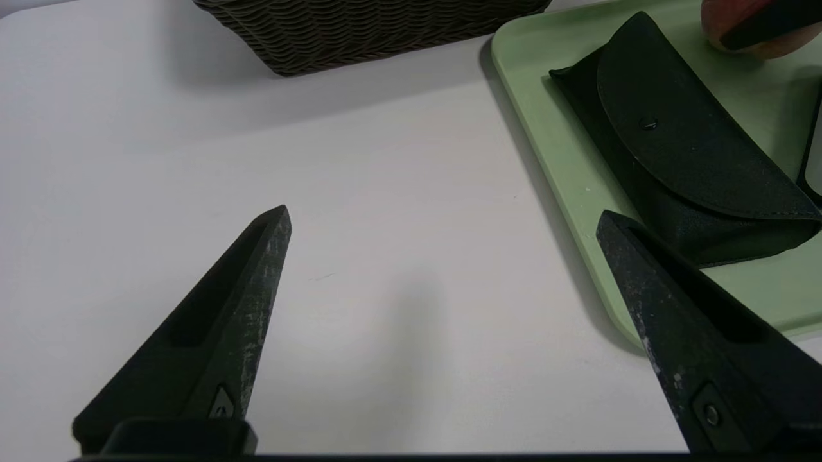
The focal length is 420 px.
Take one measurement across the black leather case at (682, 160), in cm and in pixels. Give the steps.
Real size ≈ 16.2 cm
Edges: (590, 55), (765, 255)
Size in pixels = √((765 - 590)² + (255 - 55)²) = 266 px
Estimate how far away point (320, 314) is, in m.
0.24
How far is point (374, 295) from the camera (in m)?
0.24
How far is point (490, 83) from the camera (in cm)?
31.2
